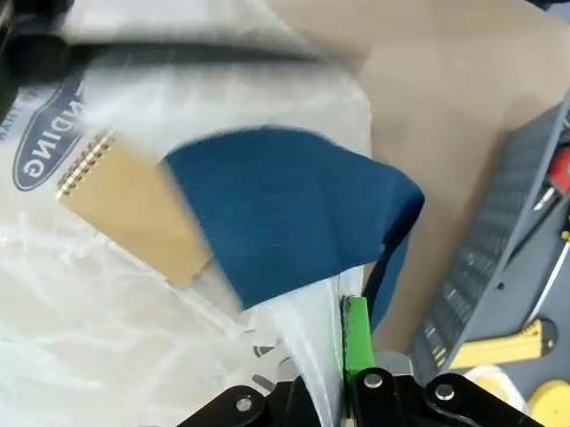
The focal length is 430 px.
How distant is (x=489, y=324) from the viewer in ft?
1.170

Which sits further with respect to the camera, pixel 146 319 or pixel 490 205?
pixel 146 319

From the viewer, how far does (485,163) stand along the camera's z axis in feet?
1.154

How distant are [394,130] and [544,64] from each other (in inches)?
6.58

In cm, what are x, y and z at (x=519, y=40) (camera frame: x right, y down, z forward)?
(22.0, -16.6, 34.0)

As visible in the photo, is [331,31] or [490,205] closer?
[490,205]

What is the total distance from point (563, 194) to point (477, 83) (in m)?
0.127

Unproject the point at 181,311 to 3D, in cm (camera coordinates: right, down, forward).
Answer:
(-9.5, 8.9, 37.6)

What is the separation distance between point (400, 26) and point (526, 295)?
0.904 ft

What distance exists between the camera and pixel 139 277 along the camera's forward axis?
0.375 metres

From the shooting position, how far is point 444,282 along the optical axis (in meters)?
0.357

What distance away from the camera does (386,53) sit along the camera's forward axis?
0.360 m

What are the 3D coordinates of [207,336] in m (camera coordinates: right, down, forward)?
(-0.072, 0.112, 0.377)

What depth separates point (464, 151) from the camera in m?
0.355

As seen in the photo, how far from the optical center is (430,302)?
1.196 feet

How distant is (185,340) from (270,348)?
0.260 ft

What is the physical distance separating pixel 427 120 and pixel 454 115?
2.6 cm

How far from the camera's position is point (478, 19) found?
0.345 metres

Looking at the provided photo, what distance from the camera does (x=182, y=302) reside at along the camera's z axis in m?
0.376

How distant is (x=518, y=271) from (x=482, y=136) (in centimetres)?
12.9

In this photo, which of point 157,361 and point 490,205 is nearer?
point 490,205
